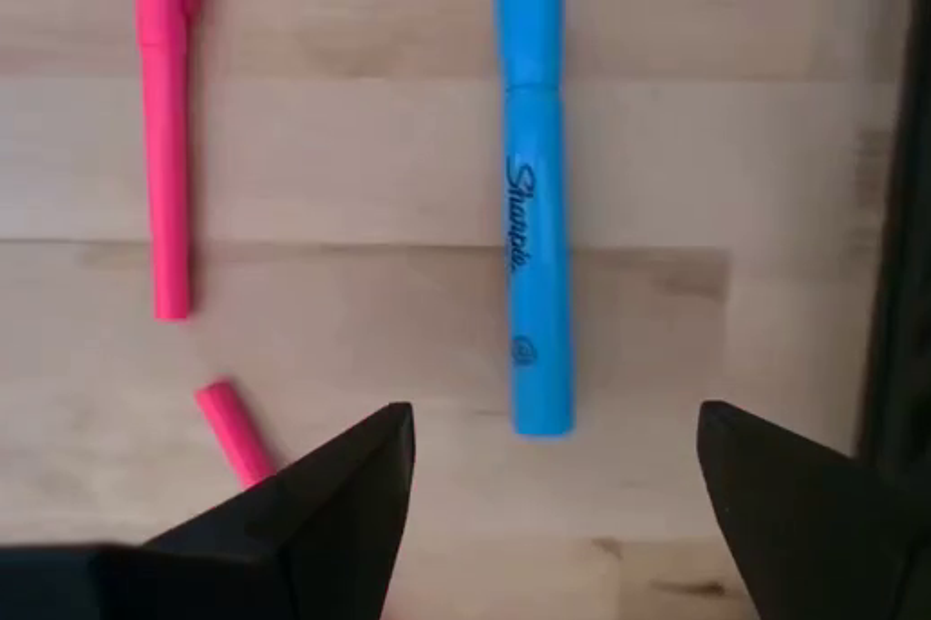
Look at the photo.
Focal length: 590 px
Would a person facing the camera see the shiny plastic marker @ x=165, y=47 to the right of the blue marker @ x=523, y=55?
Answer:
Yes.
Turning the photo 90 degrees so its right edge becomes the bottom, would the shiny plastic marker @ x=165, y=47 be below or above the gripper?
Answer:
Above.
